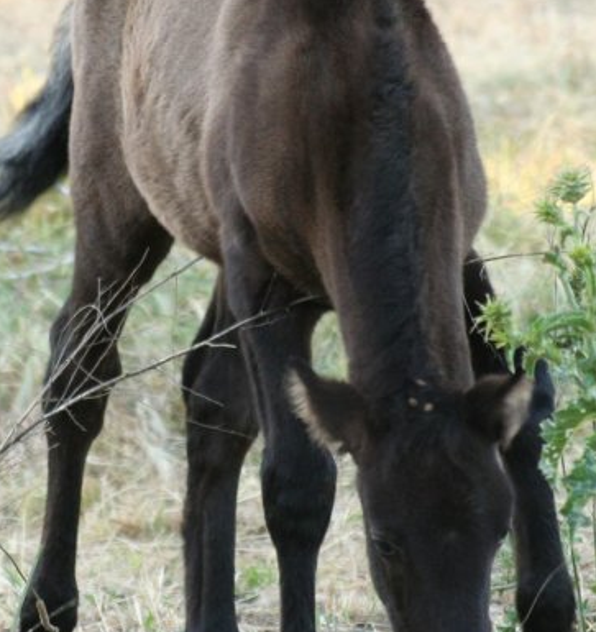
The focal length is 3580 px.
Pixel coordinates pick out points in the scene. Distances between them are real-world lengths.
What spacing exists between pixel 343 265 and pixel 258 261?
1011mm

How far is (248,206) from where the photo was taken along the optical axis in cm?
808

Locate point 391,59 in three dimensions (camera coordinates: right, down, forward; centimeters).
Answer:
(20, -54, 752)

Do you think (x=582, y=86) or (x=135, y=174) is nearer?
(x=135, y=174)

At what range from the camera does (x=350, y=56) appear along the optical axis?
7.62 meters

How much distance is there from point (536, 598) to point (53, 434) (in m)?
2.79

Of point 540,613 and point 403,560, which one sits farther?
point 540,613

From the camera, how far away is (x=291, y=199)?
778cm

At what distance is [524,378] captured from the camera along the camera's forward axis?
6.71 metres

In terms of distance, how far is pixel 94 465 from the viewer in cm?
1312

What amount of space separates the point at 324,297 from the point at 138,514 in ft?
14.3

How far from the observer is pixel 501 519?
6642 mm

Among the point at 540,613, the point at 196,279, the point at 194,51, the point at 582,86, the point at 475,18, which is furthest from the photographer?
the point at 475,18

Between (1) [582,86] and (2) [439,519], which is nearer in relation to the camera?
(2) [439,519]

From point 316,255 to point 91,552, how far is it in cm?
434

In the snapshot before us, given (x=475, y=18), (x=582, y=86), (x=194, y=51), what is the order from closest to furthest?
(x=194, y=51)
(x=582, y=86)
(x=475, y=18)

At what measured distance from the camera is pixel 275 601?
10.6m

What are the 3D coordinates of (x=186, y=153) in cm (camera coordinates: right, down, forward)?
(-28, -41, 915)

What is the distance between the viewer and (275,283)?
820 centimetres

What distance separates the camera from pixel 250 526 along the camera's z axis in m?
12.3

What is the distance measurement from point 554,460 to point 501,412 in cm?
15

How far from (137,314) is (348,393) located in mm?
7497

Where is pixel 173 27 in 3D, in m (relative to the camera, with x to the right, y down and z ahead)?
(-0.33, -0.77, 9.60)
